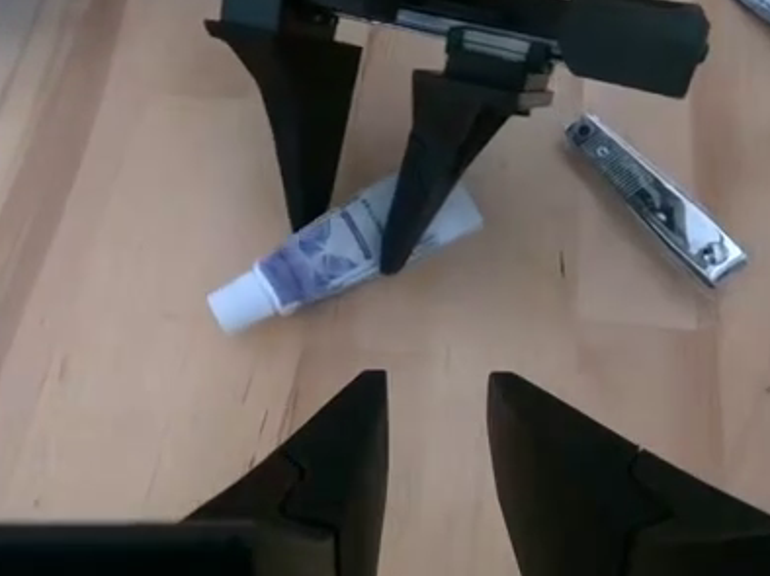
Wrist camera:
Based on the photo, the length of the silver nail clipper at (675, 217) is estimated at 8 cm.
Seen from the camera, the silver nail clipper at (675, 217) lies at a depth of 22 cm.
